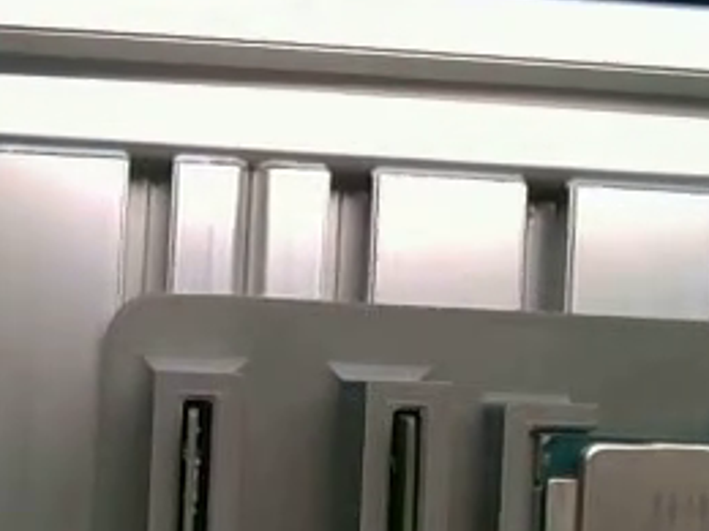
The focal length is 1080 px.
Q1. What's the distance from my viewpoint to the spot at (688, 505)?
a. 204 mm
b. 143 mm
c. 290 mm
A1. a

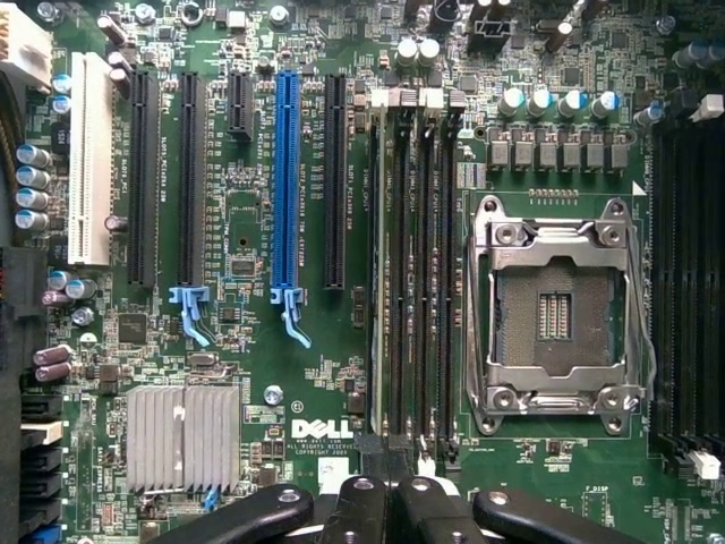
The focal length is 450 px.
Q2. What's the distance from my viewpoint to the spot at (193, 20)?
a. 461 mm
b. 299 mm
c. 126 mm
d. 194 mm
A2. d

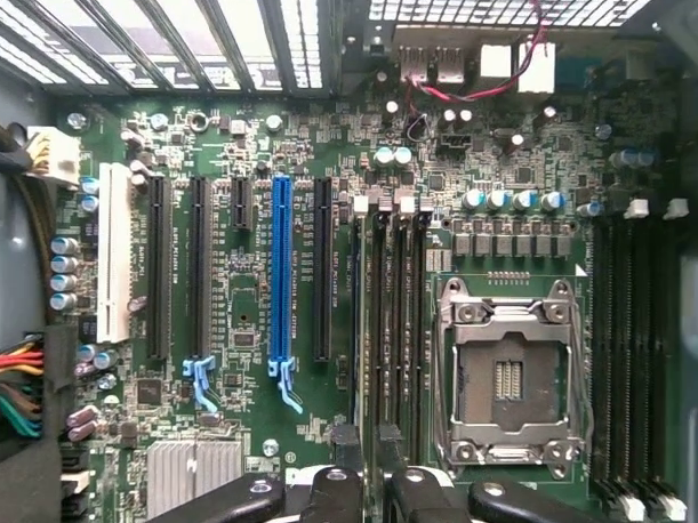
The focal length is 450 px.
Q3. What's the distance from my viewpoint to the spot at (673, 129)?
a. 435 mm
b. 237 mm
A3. b

